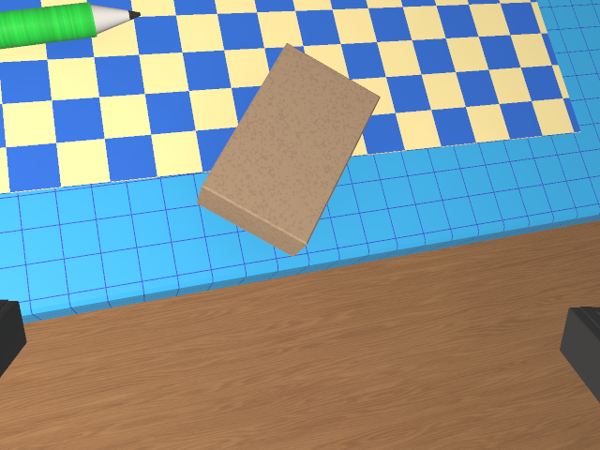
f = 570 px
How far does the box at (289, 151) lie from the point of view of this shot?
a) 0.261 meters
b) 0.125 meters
a)
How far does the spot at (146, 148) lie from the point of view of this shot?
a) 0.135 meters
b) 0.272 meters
b)
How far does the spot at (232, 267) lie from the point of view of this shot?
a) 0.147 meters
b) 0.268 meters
b)
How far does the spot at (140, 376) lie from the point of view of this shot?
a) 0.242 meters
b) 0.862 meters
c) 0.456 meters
b)
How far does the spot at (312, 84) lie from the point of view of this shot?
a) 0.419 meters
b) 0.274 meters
b)
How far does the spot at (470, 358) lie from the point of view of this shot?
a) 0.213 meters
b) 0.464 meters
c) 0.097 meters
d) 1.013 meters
d)
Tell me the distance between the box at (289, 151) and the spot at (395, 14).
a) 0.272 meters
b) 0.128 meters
b)
